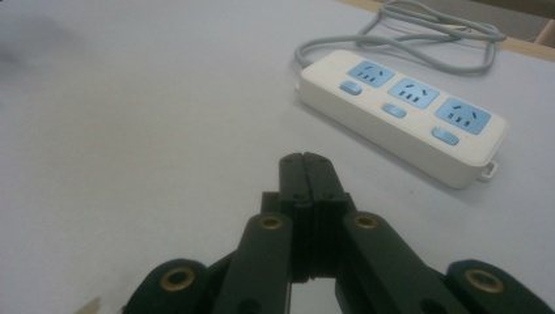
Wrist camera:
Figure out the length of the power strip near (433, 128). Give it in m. around 0.161 m
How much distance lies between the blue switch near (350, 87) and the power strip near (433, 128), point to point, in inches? around 2.9 in
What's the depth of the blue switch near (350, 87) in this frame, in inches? around 9.6 in
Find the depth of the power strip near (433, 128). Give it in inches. around 8.4 in
